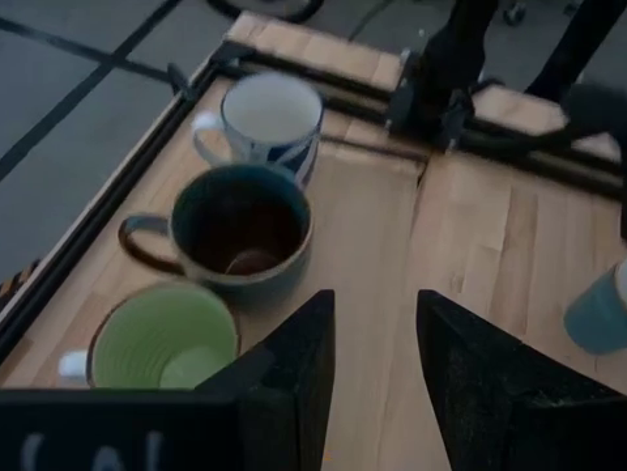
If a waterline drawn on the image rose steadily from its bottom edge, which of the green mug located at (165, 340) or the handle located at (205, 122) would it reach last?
the handle
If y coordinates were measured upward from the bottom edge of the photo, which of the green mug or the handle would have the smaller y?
the green mug
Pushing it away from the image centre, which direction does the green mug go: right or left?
left
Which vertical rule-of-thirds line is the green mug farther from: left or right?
right
